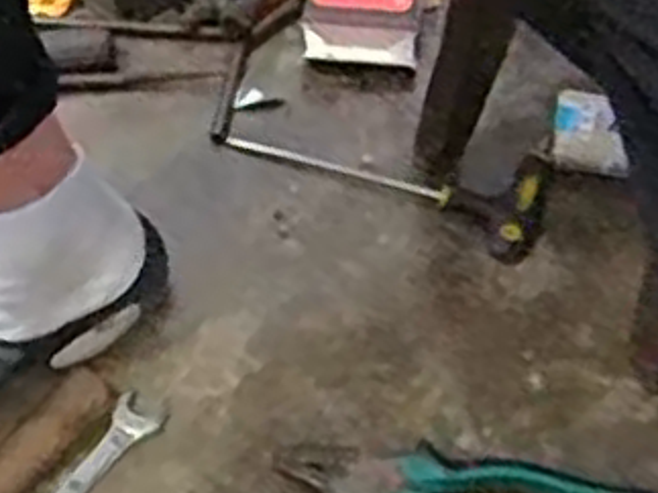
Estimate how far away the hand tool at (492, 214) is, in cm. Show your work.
Opposite edges: (219, 95), (543, 223)
Physical size across the view ≈ 22.6 cm
Apparent size = √((543 − 219)² + (223 − 95)²) = 348 px
Focal length ≈ 1280 px
Distance = focal length × physical size / apparent size = 1280 × 22.6 / 348 = 83.1 cm
